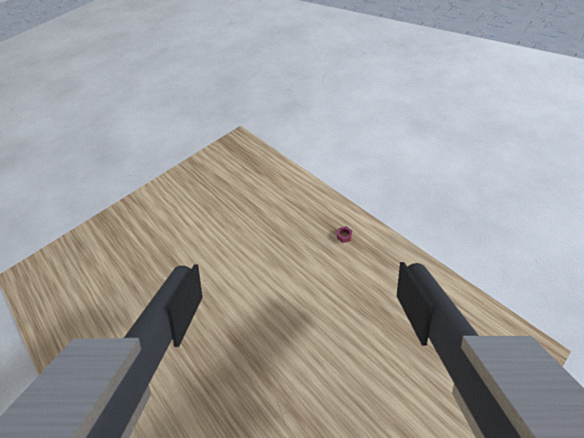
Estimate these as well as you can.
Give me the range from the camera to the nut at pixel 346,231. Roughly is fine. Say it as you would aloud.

Nine inches.

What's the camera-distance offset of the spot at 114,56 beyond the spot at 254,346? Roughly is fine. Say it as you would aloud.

Nine inches.

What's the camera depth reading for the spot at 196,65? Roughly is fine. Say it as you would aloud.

Fifteen inches.

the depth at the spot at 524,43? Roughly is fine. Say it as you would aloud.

Eighty-one inches.

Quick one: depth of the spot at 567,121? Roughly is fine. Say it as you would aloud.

Eleven inches.

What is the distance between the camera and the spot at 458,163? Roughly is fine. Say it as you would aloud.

Ten inches.

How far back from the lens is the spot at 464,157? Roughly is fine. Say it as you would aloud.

Ten inches.

